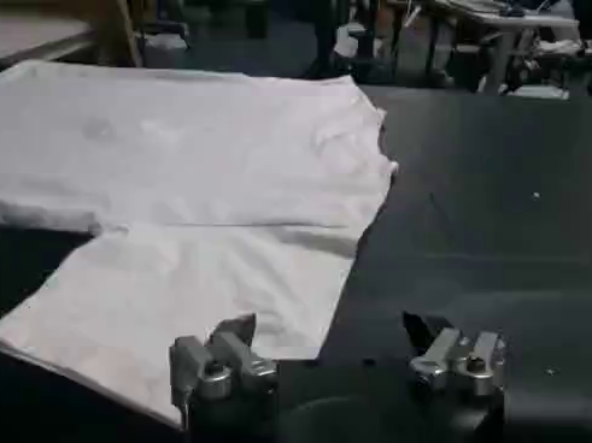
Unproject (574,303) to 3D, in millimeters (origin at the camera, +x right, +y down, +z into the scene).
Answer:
(199, 59, 269)

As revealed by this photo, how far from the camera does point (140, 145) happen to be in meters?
0.459

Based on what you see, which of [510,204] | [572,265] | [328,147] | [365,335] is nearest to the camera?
[365,335]

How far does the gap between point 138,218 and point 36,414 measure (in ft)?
0.547

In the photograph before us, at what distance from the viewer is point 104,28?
1.199 metres

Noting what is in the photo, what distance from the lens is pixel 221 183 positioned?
0.392 meters

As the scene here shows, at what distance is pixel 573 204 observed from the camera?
1.254 feet

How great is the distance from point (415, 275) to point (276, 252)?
107 mm

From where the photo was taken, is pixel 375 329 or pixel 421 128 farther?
pixel 421 128

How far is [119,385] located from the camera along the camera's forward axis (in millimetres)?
208

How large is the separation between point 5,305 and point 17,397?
78 millimetres

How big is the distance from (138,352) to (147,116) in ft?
1.280

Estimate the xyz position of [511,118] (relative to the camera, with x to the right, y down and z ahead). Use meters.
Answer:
(0.323, -0.154, 0.573)

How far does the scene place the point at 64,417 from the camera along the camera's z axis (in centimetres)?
20.3

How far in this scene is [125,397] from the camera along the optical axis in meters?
0.203

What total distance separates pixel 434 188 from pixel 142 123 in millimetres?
370

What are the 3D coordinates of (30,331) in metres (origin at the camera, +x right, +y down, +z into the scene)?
(-0.155, 0.064, 0.233)

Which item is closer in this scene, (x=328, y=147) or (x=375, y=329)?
(x=375, y=329)

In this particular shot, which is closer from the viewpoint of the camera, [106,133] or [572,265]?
[572,265]

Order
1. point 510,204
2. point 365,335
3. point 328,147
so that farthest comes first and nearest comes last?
point 328,147, point 510,204, point 365,335

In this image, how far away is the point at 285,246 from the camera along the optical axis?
0.311 meters

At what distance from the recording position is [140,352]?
0.227 m

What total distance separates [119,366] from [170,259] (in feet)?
0.299
